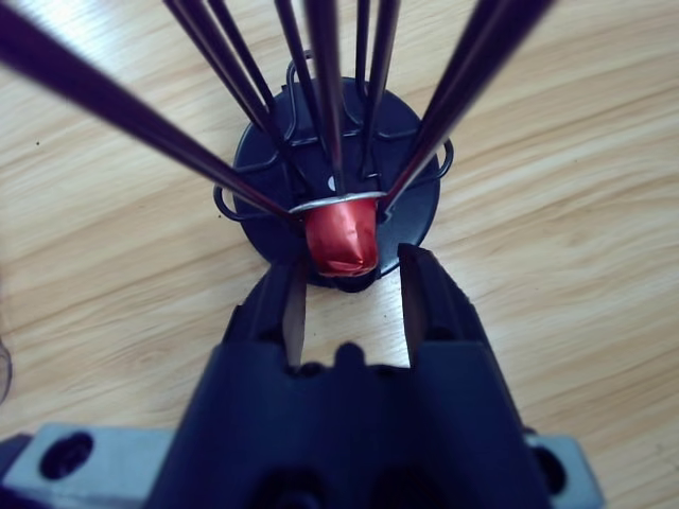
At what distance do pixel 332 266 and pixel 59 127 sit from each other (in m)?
0.188

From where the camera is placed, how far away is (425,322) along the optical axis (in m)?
0.074

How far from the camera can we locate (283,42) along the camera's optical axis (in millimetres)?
173

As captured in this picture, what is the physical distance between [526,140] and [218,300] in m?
0.195

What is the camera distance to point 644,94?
173 millimetres

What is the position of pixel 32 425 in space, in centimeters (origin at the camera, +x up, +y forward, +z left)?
(-9.4, 18.2, 19.1)

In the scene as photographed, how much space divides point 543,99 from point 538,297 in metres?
0.111

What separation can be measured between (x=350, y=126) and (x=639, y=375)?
219 millimetres

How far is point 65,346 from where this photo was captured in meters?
0.180

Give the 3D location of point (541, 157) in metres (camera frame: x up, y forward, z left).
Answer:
(0.063, 0.175, -0.108)

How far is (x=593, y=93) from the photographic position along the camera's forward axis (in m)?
0.173

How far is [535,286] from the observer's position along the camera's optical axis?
0.178 metres

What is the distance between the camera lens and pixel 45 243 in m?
0.178

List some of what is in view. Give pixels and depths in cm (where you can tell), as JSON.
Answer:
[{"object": "black wire capsule holder", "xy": [336, 176]}, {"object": "red capsule", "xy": [344, 235], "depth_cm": 11.1}]

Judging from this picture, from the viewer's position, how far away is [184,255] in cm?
17.8
